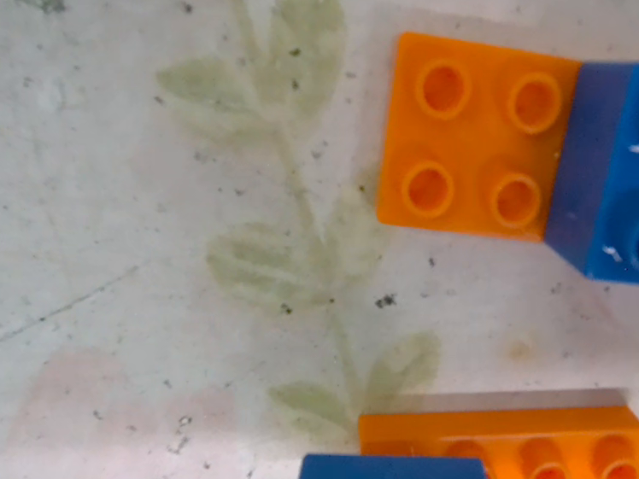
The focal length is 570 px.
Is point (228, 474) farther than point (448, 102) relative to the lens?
Yes

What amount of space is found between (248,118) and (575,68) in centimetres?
6.0

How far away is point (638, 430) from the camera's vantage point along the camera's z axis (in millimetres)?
117

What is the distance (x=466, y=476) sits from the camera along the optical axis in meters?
0.09

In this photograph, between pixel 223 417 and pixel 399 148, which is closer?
pixel 399 148

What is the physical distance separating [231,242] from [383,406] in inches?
1.87

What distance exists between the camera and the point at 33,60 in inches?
4.32

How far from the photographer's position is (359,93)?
0.11 metres

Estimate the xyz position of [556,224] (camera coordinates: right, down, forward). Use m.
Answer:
(0.043, -0.002, 0.099)

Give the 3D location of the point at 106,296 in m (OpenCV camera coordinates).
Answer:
(-0.042, 0.011, 0.121)

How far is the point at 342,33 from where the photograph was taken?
0.351 ft

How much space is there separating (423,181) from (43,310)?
79 millimetres

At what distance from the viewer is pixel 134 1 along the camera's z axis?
10.7 centimetres

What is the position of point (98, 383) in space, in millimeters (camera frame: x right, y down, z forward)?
(-45, 29, 126)

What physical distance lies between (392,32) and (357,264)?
42mm

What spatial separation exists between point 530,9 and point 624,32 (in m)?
0.02

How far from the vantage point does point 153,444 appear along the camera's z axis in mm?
129

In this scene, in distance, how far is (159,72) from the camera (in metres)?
0.11

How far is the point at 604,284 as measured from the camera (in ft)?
0.39

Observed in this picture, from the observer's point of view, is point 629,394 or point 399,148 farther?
point 629,394
